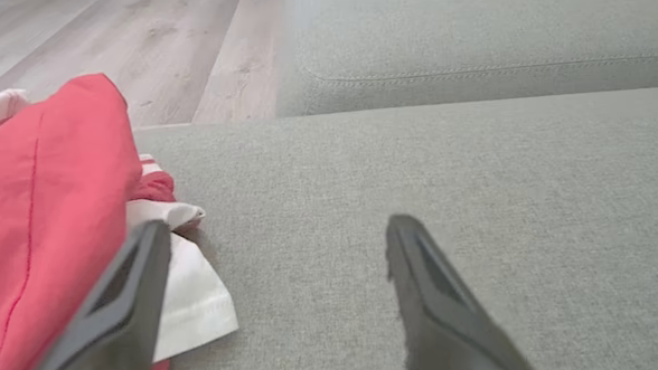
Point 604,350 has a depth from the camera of 8.9 in.
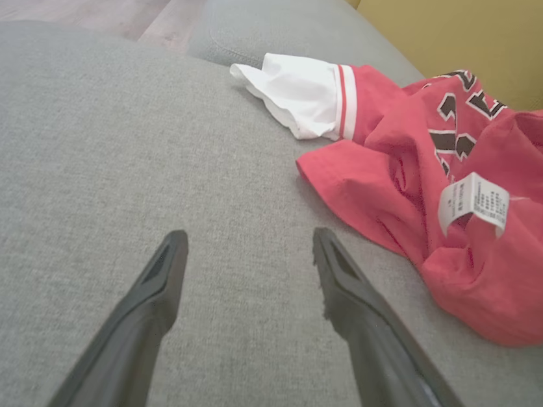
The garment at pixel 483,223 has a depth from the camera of 6.7 in.
